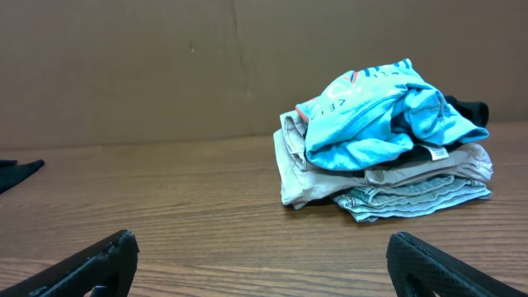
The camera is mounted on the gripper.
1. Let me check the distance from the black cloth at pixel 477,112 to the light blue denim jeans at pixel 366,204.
~19.9 cm
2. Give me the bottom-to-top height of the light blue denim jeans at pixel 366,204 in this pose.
~3.9 cm
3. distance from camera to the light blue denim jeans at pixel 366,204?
~33.8 cm
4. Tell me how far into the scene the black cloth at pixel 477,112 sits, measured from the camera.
~35.7 cm
